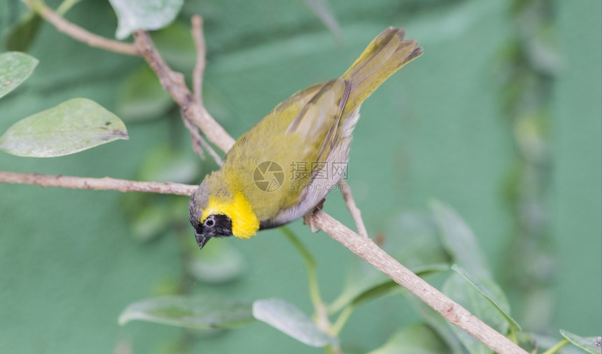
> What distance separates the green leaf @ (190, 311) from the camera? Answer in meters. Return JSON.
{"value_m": 0.316}
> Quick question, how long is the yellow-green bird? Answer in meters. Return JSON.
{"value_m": 0.123}
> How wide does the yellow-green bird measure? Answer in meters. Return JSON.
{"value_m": 0.039}
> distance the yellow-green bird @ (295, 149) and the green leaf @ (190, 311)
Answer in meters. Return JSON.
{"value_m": 0.079}
